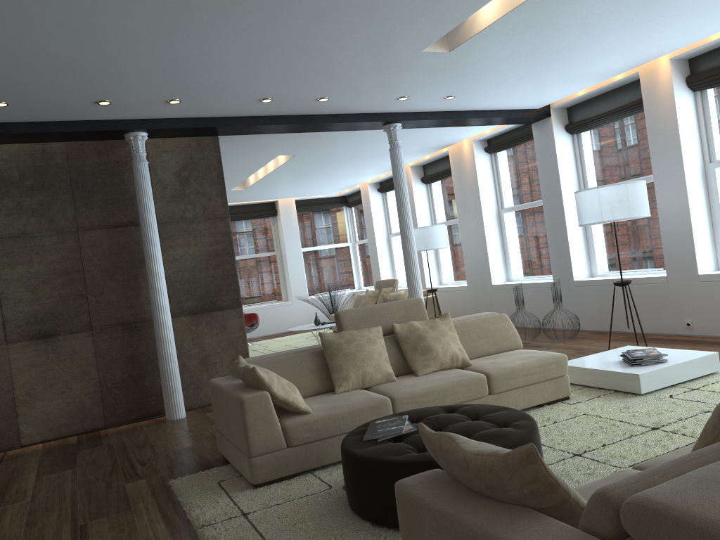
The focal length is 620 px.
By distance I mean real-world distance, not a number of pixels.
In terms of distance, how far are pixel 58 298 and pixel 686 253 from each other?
258 inches

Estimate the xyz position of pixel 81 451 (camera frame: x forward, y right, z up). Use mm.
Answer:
(5440, -2426, -1586)

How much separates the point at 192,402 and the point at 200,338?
0.68m

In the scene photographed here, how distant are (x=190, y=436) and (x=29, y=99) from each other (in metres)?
3.12

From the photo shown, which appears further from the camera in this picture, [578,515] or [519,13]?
[519,13]

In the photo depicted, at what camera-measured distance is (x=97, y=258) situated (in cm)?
629

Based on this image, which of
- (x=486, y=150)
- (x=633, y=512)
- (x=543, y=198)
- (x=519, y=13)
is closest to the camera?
(x=633, y=512)

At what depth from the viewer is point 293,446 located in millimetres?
3878

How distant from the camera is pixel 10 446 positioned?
5.89 m

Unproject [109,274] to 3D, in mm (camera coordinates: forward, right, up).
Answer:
(6328, -2544, -46)

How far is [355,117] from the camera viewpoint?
7103 millimetres

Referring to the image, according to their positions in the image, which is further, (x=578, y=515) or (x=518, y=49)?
(x=518, y=49)

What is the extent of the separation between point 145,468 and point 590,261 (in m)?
6.29

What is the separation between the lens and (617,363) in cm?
510

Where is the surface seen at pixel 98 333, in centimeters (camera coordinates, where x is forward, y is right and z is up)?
(626, -262, -64)

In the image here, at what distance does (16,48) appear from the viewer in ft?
13.4

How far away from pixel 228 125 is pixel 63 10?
2.86 m

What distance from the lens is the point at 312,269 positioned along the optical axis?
14.8 metres

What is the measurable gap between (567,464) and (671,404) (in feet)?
4.39

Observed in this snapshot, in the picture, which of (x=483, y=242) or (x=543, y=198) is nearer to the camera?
(x=543, y=198)

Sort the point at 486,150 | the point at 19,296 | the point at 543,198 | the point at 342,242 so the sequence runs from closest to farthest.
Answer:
the point at 19,296 < the point at 543,198 < the point at 486,150 < the point at 342,242

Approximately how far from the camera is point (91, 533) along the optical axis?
3.48 m

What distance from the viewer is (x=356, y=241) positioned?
15250 mm
